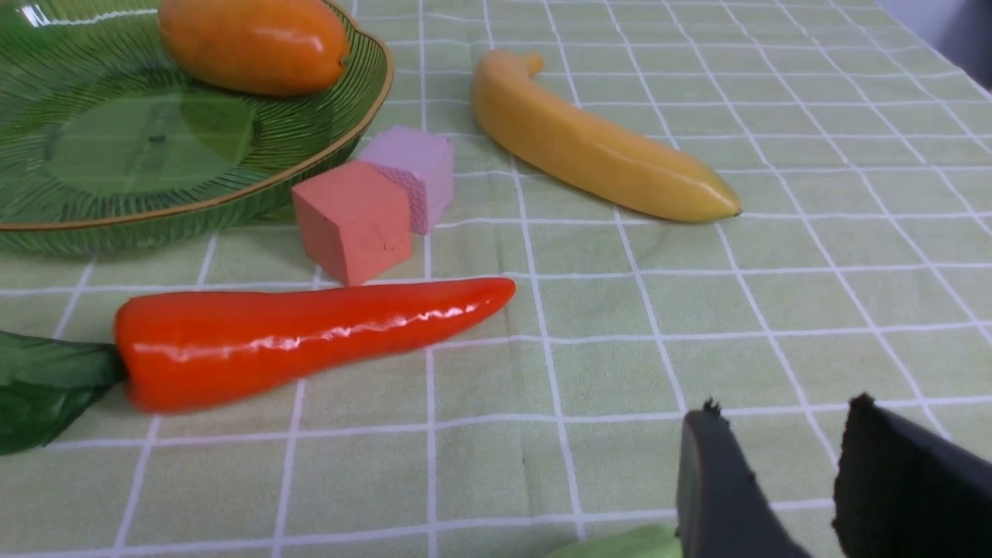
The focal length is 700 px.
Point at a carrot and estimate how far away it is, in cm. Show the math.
Position in the image: (215, 346)
Edge pixels: (122, 357), (474, 325)
Size in pixels = sqrt((474 - 122)^2 + (357 - 325)^2) = 353 px
True size: about 12.2 cm
Distance from the camera = focal length * true size / size in pixels = 700 * 12.2 / 353 = 24.2 cm
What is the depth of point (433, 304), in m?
0.272
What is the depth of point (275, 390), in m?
0.261
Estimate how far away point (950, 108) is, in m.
0.414
